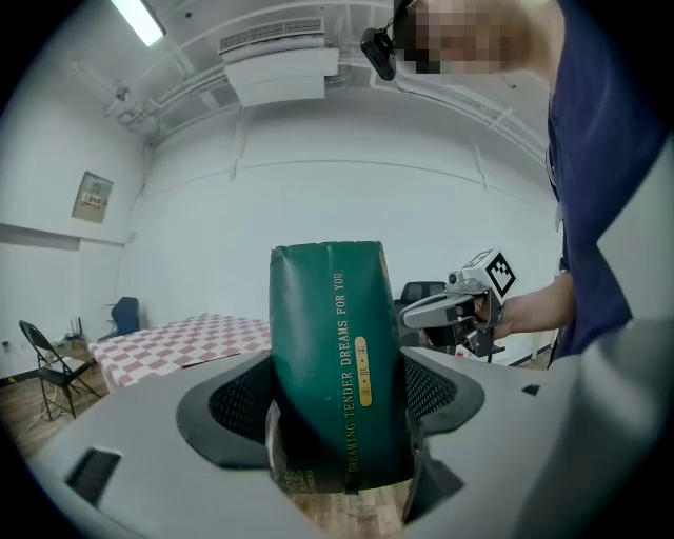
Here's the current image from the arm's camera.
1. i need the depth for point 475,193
Around 123.0 cm.
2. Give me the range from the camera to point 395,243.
It's about 122.1 cm away.
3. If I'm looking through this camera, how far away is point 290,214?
122.5 cm, roughly.
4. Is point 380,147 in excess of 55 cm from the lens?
Yes
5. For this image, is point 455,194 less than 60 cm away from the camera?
No
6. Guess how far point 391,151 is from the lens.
Close to 124.0 cm.
